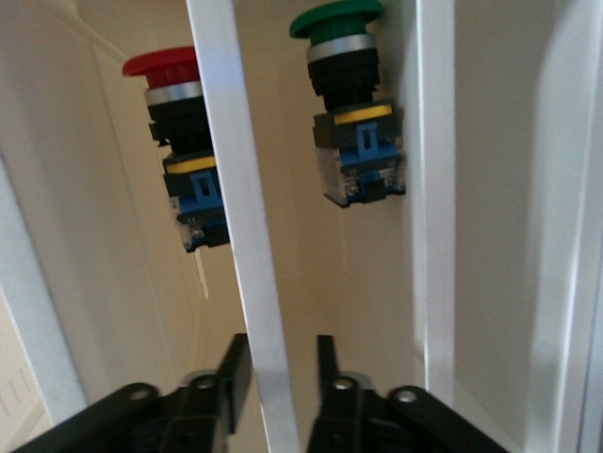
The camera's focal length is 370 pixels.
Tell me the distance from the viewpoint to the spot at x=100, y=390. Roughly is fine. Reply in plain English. The image puts the spot at x=100, y=390 at a depth of 127 millimetres.
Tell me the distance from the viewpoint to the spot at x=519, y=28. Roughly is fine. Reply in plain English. The image puts the spot at x=519, y=28 at a depth of 158 millimetres.
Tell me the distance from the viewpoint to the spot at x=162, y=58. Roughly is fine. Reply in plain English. The image puts the spot at x=162, y=58 at a depth of 129 millimetres.
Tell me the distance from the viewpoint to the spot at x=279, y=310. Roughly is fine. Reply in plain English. The image puts the spot at x=279, y=310 at a depth of 117 millimetres.
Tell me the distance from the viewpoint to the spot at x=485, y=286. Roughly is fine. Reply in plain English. The image puts the spot at x=485, y=286 at a depth of 215 millimetres.
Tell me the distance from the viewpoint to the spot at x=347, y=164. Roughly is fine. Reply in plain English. The image puts the spot at x=347, y=164 at a depth of 149 millimetres.
